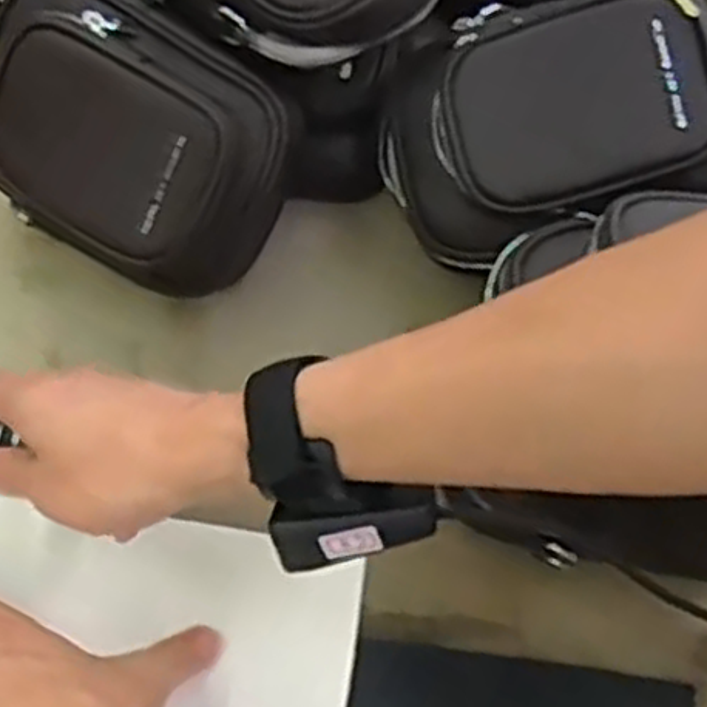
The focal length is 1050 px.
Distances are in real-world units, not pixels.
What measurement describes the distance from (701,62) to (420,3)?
142 mm

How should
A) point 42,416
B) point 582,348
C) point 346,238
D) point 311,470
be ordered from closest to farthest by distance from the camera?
point 582,348
point 311,470
point 42,416
point 346,238

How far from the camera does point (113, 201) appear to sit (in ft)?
1.711

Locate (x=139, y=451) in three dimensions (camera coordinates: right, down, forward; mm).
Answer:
(-88, 40, 425)

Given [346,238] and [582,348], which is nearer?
[582,348]

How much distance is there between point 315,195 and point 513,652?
0.283 metres

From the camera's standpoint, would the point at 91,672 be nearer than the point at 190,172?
Yes

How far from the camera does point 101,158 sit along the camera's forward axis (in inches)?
20.36

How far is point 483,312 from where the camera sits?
1.234 ft

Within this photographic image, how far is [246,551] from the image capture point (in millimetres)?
541

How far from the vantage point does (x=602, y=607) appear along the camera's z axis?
0.559 m

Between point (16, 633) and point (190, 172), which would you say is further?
point (190, 172)

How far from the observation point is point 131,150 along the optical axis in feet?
1.684

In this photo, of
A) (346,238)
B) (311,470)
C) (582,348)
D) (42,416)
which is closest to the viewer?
(582,348)

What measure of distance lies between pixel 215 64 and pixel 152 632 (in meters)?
0.289

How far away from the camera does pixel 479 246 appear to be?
561 millimetres

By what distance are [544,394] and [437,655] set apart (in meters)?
0.241

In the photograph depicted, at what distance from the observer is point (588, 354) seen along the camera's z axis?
0.336 meters

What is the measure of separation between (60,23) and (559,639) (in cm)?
40.0

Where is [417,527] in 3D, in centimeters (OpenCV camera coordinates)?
(2.6, 7.3, 43.9)

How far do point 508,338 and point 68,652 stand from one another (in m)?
0.240

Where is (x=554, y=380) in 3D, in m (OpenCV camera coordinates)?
(0.064, 0.009, 0.342)

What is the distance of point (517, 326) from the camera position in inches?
14.07
